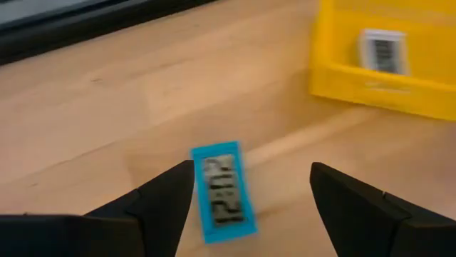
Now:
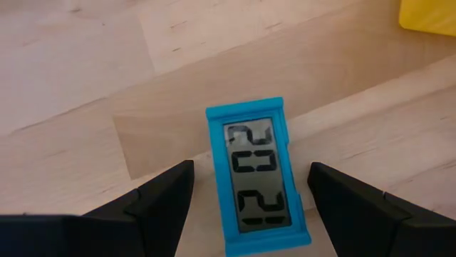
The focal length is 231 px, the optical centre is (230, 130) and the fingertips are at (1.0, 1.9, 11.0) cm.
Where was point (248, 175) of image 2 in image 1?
[218, 191]
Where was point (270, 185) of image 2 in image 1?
[232, 197]
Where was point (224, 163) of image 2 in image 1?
[201, 183]
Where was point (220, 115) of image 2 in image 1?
[200, 152]
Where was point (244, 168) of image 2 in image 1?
[215, 186]
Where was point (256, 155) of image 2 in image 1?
[223, 178]
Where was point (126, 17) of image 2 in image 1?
[133, 85]
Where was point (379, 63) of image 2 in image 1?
[299, 116]
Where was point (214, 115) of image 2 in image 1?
[196, 152]
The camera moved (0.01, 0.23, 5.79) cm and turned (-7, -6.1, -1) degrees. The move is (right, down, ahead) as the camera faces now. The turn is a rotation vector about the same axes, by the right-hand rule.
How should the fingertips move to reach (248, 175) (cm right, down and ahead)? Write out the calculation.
Same point in image 1: (218, 191)
Lens distortion: small, but there's too little parallax to triangulate reliably
Depth by eye: about 9.1 cm
Right of the camera = (x - centre x) * depth / focal length = (248 - 230) * 9.1 / 231 = 0.7 cm
Down from the camera = (y - centre y) * depth / focal length = (175 - 130) * 9.1 / 231 = 1.8 cm
From the fingertips = (right, down, depth) - fingertips = (0.7, 1.8, 9.1) - (1.0, 1.9, 11.0) = (-0.3, -0.1, -1.9) cm
Between the fingers? yes
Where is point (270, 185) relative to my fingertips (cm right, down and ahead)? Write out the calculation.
Same point in image 1: (232, 197)
Lens distortion: small, but there's too little parallax to triangulate reliably
Depth by eye: about 9.0 cm
Right of the camera = (x - centre x) * depth / focal length = (270 - 230) * 9.0 / 231 = 1.6 cm
Down from the camera = (y - centre y) * depth / focal length = (185 - 130) * 9.0 / 231 = 2.1 cm
From the fingertips = (right, down, depth) - fingertips = (1.6, 2.1, 9.0) - (1.0, 1.9, 11.0) = (0.6, 0.2, -2.0) cm
Between the fingers? yes
